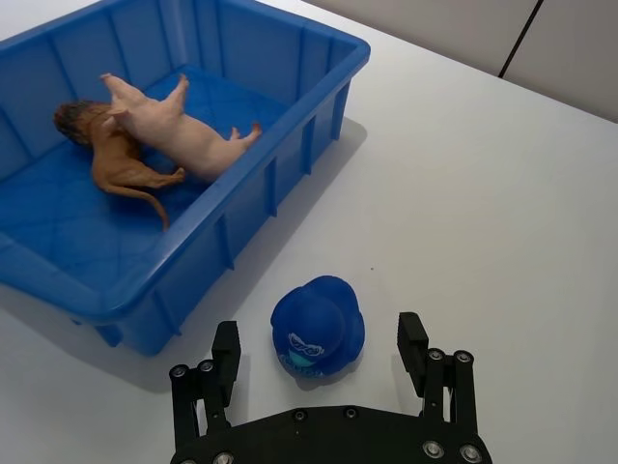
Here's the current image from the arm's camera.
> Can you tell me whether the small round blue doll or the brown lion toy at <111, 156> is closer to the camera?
Closer: the small round blue doll
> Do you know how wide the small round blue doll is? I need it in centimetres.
About 4.7 cm, judging by the image.
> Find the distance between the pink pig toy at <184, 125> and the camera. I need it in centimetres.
Approximately 22.4 cm.
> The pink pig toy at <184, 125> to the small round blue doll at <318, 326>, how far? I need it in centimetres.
About 14.2 cm.
